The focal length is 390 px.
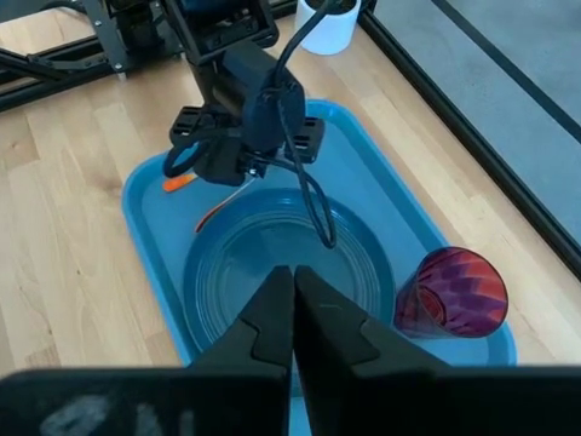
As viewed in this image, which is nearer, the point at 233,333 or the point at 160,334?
the point at 233,333

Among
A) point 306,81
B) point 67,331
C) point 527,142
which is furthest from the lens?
point 527,142

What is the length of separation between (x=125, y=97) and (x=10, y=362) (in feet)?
1.306

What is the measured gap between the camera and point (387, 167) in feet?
1.803

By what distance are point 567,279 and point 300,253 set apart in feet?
1.110

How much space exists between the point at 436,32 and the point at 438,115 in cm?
165.0

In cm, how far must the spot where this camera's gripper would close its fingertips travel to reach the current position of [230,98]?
27.1

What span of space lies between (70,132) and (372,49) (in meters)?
0.503

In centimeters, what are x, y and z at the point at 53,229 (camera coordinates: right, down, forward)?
(-31.0, 1.5, 49.2)

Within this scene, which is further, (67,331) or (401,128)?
(401,128)

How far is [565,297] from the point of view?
1.681 ft

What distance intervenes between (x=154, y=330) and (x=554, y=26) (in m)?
2.473

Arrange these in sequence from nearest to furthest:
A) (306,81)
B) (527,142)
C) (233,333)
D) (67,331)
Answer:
(233,333)
(67,331)
(306,81)
(527,142)

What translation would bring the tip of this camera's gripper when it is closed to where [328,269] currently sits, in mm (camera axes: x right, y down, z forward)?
(44, 45, 381)

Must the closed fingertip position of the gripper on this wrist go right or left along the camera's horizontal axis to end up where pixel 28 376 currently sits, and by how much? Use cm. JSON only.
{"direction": "left", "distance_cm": 2.5}

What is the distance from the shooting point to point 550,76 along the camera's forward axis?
1.919 metres

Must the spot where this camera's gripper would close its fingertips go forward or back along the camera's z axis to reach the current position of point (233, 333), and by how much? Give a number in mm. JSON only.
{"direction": "back", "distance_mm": 41}

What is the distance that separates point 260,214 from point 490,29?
2.070 m

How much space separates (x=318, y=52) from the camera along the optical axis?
0.664 meters

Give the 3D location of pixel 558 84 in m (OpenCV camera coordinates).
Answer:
(1.227, -0.615, 1.902)

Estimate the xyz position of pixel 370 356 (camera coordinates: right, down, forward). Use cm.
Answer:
(1.2, 2.2, 6.3)

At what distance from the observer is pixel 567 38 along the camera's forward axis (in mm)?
2051

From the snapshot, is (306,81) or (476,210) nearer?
(476,210)

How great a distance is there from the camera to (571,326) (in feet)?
1.629

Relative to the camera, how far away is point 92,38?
615 mm

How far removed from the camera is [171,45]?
621 millimetres

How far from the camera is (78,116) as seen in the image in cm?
57.3
